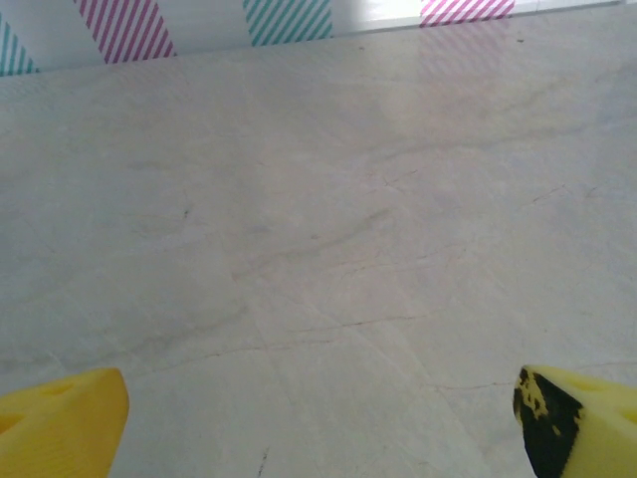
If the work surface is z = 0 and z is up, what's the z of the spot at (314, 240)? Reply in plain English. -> Relative to the work surface, the height of the spot at (314, 240) is 0.0 cm.
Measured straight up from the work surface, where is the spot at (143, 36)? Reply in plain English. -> The spot at (143, 36) is 1.6 cm above the work surface.
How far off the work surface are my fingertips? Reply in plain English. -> The fingertips are 7.2 cm off the work surface.
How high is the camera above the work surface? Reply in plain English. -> The lens's height over the work surface is 16.5 cm.
